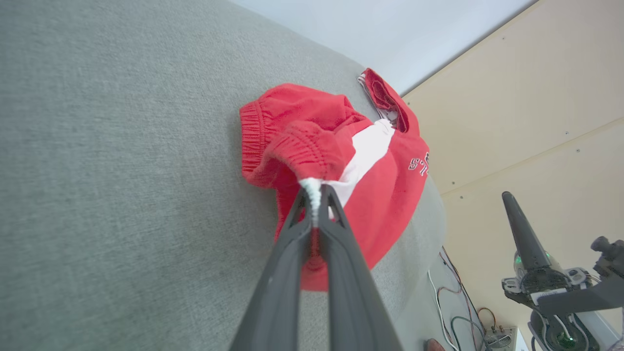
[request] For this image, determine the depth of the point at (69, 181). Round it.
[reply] 11 centimetres.
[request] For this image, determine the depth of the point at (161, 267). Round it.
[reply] 13 centimetres.
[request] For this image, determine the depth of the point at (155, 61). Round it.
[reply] 18 centimetres.
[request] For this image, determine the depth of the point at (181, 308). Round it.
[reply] 13 centimetres.
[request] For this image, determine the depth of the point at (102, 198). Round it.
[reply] 12 centimetres.
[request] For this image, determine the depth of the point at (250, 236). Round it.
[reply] 18 centimetres.
